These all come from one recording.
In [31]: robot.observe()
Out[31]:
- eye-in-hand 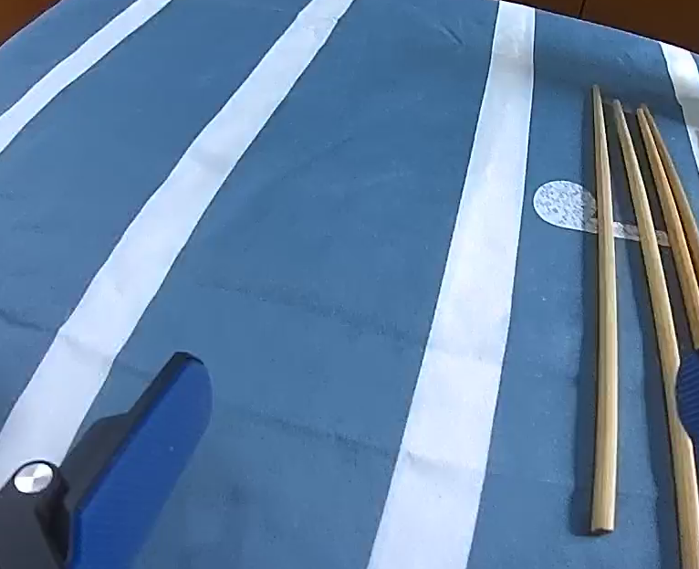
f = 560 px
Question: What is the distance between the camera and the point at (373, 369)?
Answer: 19.7 cm

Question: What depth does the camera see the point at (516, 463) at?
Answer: 17.5 cm

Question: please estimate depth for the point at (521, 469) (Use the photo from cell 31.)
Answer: 17.3 cm

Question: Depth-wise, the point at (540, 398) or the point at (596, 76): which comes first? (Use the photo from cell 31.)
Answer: the point at (540, 398)

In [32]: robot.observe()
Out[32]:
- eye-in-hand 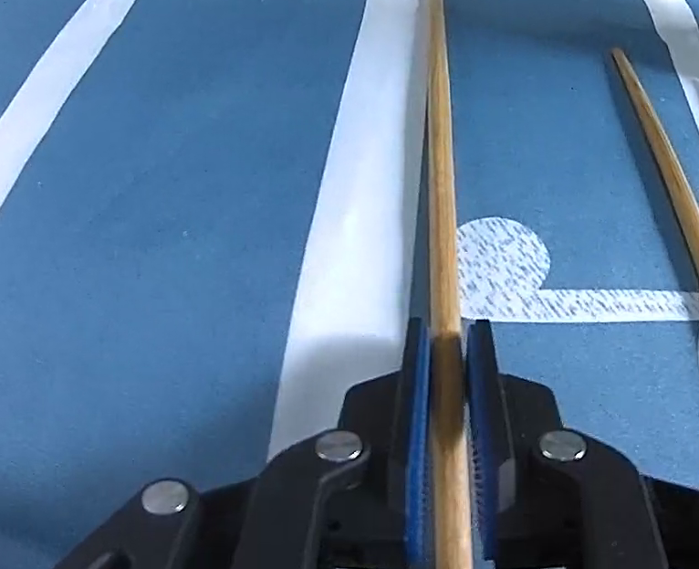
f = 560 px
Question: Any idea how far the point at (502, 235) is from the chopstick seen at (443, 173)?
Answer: 2.4 cm

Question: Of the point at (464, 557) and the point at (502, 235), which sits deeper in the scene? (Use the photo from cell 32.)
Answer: the point at (502, 235)

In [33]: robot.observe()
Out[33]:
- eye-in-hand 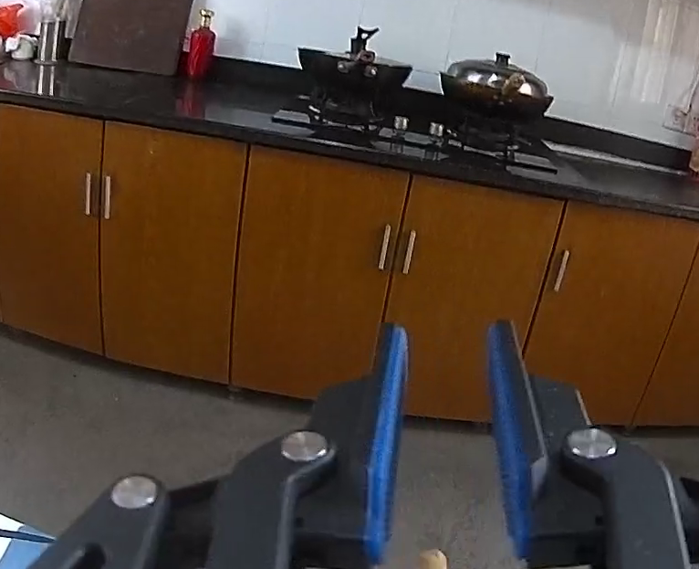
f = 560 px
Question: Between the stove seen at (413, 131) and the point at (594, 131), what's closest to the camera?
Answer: the stove seen at (413, 131)

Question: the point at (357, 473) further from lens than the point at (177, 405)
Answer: no

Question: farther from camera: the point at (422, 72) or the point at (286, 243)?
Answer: the point at (422, 72)

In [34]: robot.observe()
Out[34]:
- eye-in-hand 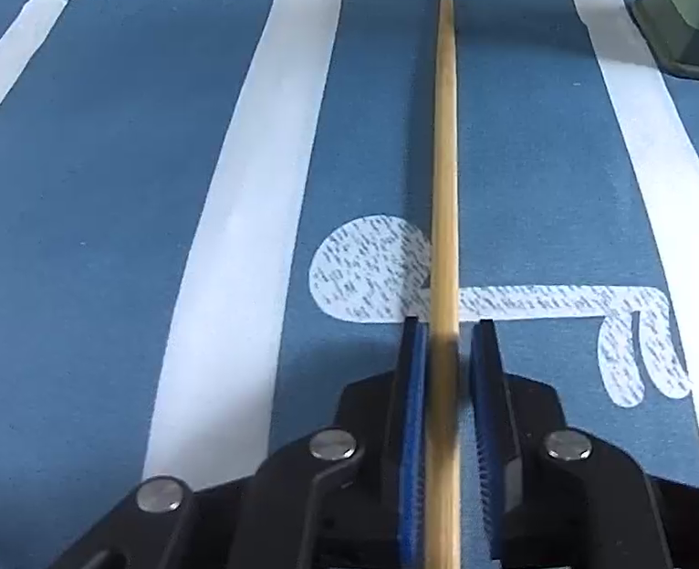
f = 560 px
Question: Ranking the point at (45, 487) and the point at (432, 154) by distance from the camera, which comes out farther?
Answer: the point at (432, 154)

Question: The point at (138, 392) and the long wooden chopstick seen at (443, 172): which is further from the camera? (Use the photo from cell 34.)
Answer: the long wooden chopstick seen at (443, 172)

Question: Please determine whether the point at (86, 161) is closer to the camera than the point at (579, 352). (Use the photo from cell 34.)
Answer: no

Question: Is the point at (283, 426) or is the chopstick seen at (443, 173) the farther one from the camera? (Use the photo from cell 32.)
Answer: the chopstick seen at (443, 173)

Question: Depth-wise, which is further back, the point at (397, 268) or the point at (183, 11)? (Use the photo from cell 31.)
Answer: the point at (183, 11)

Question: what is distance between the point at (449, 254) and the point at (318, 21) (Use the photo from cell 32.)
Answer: 12.1 cm

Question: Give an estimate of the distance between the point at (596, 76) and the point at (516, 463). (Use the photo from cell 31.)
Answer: 27.1 cm

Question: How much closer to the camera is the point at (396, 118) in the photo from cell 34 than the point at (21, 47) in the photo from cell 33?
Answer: 145.4 cm

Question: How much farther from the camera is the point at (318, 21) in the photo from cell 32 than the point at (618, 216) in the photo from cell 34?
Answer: 5.0 cm

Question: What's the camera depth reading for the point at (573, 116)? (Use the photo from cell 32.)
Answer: 17.7 cm

